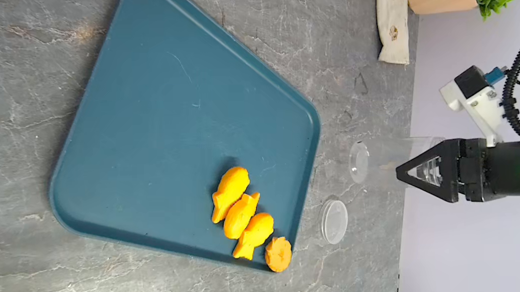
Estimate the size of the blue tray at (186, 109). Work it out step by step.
True size ≈ 22.1 cm
Edge pixels: (165, 250), (215, 22)
Size in the image = √((215 - 165)² + (250 - 22)²) = 233 px
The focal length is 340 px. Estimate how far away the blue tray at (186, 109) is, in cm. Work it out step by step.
Distance = focal length · true size / size in the image = 340 · 22.1 / 233 = 32.2 cm
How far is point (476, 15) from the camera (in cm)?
69.0
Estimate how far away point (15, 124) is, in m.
0.24
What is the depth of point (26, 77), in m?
0.24
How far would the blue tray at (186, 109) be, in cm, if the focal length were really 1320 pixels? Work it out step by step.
Distance = focal length · true size / size in the image = 1320 · 22.1 / 233 = 125.2 cm
